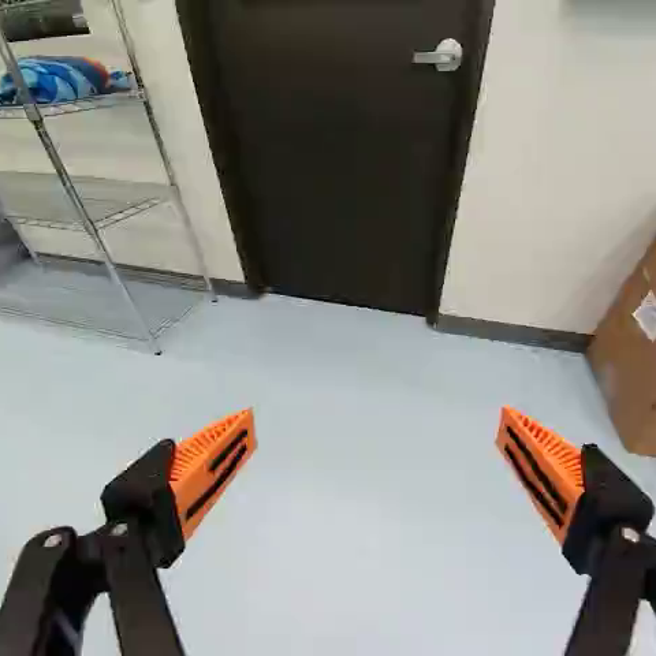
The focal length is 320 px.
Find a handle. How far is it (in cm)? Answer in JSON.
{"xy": [439, 58], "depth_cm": 93.8}
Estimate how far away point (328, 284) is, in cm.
159.2
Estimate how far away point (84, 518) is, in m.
0.847
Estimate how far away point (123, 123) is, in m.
1.228
